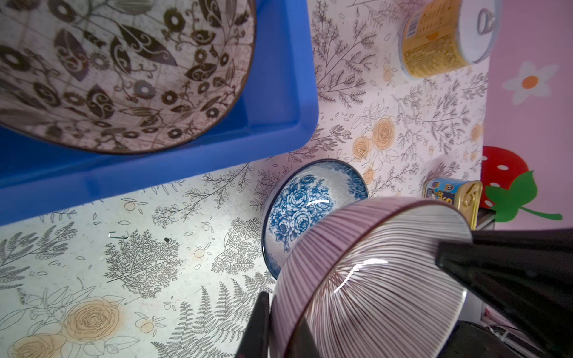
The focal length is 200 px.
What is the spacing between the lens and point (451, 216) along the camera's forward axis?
0.310 feet

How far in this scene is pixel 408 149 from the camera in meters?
0.29

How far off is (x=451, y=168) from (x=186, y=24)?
0.42 m

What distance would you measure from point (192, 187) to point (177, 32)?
0.11 metres

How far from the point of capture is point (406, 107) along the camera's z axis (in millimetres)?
274

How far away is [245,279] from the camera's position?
0.746 feet

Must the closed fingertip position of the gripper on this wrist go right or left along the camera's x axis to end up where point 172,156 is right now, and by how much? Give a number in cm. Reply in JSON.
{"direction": "left", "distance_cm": 4.5}

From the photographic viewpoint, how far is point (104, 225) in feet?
0.54

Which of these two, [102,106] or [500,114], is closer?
[102,106]

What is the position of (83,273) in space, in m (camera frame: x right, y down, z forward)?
(-0.162, 0.066, 0.166)

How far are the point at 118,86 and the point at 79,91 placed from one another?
1.7 centimetres

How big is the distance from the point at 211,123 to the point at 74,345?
22.6cm

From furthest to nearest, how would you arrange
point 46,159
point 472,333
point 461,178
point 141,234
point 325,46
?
point 461,178, point 472,333, point 325,46, point 141,234, point 46,159

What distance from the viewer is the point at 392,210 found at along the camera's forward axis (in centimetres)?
7.3

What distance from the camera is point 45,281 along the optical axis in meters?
0.16

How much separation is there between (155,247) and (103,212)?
0.05m

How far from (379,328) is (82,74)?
0.707ft

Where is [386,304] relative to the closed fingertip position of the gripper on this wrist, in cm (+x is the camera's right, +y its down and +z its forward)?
(7.1, 2.0, 3.6)

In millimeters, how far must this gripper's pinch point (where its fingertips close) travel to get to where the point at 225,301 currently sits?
156

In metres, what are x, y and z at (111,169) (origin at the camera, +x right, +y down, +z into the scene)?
(-0.066, -0.007, 0.079)

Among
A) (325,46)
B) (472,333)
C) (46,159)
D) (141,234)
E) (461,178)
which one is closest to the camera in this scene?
(46,159)

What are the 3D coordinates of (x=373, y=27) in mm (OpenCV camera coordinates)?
(108, -171, 229)

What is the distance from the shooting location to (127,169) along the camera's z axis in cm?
8.1

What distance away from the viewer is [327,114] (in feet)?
0.75

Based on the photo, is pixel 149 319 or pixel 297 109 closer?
pixel 297 109

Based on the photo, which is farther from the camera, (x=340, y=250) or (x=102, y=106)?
(x=102, y=106)

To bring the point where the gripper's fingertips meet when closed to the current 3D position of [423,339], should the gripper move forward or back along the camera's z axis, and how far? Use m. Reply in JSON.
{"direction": "forward", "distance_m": 0.028}
